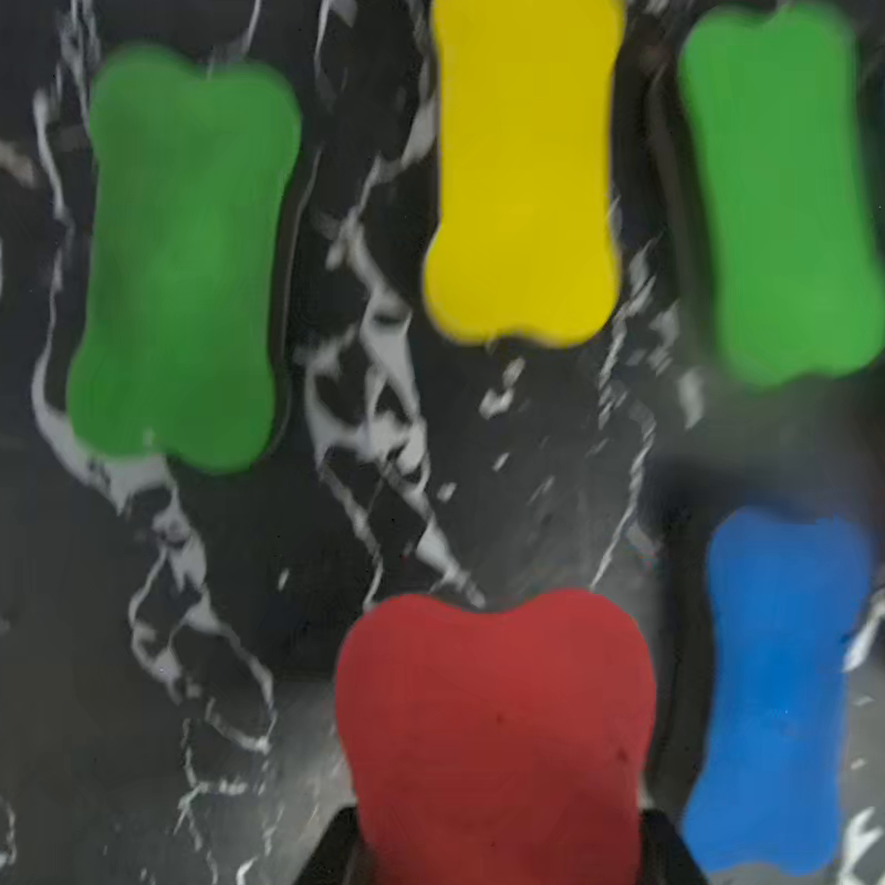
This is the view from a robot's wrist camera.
Prompt: Would the green-topped eraser near (x=174, y=376) go between two walls 2.7 in apart? Reply YES or NO.
Response: YES.

Prompt: If I'm looking through this camera, how far away is the green-topped eraser near (x=174, y=376), in inches?
Response: 5.4

Prompt: Which one's further back, the red eraser near (x=499, y=712) or the yellow-topped bone-shaped eraser near (x=521, y=270)?
Response: yellow-topped bone-shaped eraser

